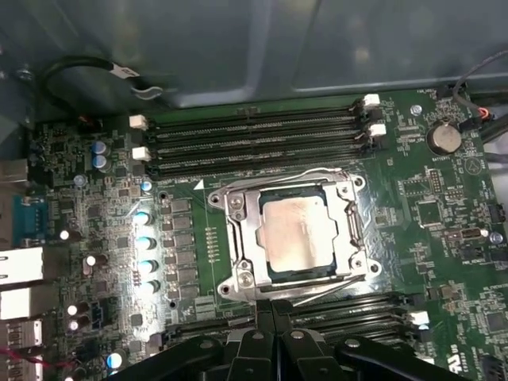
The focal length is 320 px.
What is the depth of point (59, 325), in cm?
17.8
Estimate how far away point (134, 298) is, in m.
0.186
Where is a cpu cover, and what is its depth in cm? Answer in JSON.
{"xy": [344, 237], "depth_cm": 19.4}
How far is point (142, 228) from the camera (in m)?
0.192
